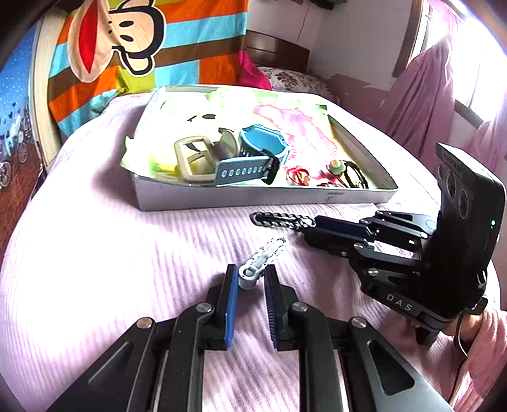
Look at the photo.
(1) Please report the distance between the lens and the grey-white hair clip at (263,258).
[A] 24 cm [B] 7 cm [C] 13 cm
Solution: [C] 13 cm
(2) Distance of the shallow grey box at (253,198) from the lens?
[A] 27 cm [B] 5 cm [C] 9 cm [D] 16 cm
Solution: [D] 16 cm
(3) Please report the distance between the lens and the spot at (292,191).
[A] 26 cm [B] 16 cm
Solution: [B] 16 cm
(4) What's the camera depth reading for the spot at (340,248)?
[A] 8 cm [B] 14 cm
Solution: [B] 14 cm
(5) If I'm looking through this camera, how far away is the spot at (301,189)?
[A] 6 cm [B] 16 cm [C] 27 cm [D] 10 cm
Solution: [B] 16 cm
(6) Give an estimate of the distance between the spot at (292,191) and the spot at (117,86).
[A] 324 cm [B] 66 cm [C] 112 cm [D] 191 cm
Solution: [C] 112 cm
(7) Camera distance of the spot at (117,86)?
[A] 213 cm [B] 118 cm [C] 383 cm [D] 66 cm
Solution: [D] 66 cm
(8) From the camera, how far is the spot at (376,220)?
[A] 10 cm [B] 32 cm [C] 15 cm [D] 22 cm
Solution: [C] 15 cm
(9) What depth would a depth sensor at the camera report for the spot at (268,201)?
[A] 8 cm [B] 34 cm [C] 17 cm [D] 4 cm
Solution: [C] 17 cm
